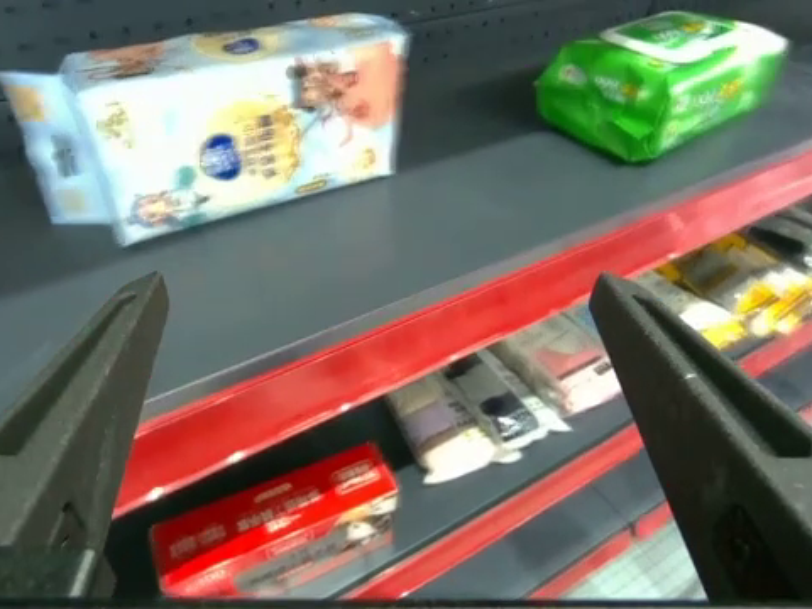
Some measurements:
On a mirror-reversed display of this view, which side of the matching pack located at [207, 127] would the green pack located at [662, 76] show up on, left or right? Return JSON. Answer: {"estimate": "left"}
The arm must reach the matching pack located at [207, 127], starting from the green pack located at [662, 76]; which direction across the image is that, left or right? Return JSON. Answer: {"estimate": "left"}
